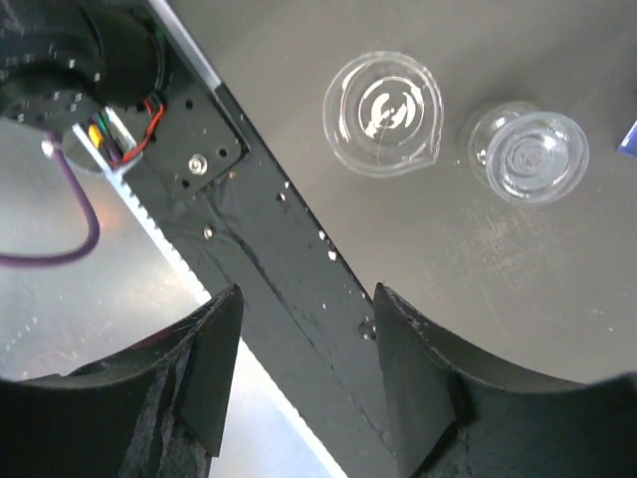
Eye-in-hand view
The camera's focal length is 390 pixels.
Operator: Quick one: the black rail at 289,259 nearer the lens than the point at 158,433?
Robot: no
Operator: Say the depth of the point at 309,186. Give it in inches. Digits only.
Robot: 11.0
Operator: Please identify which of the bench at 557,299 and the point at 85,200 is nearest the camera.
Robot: bench at 557,299
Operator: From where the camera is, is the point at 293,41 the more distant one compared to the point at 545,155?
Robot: yes
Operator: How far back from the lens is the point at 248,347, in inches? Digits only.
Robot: 13.2
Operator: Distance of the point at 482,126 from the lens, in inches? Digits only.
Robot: 9.4
